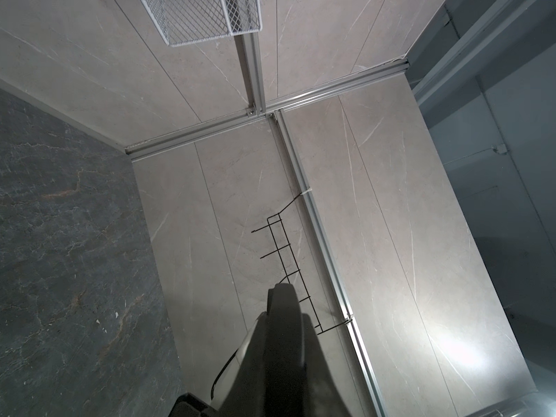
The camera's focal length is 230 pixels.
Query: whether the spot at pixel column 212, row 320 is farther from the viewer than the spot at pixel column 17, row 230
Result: yep
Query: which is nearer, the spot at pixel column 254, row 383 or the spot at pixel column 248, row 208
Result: spot at pixel column 254, row 383
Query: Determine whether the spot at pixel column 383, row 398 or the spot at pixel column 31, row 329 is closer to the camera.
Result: spot at pixel column 31, row 329
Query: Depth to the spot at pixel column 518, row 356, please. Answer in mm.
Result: 681
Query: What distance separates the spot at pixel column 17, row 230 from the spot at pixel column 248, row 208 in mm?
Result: 487
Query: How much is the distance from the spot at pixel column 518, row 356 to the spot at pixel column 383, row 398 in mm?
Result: 414
